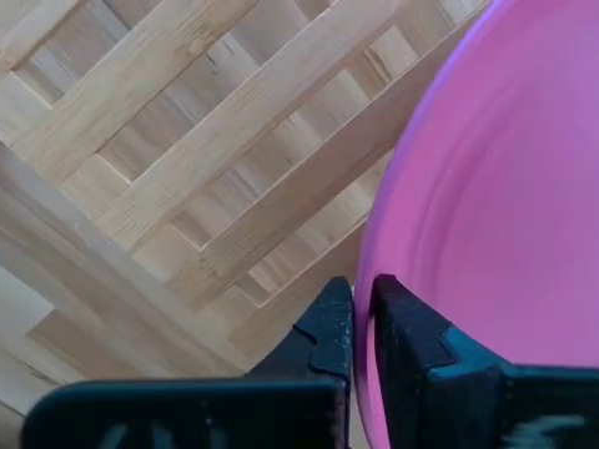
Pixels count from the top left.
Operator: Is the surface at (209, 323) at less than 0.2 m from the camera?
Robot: yes
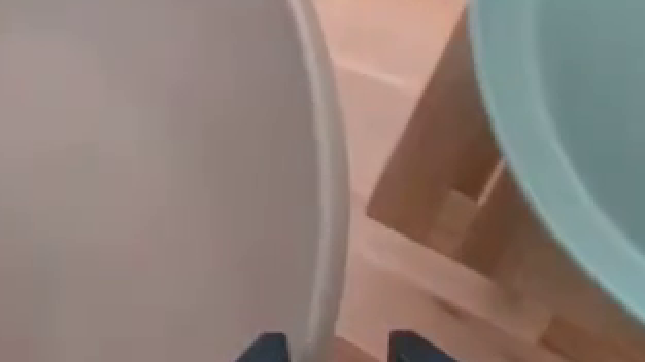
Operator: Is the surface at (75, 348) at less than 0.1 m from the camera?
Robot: no
